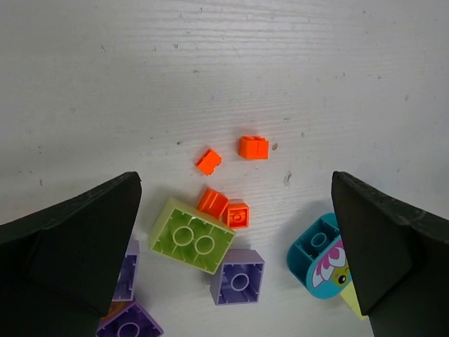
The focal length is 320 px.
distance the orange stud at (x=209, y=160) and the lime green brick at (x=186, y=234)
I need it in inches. 2.0 in.
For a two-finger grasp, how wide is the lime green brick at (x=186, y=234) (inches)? 1.3 in.
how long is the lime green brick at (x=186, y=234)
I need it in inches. 1.9 in.
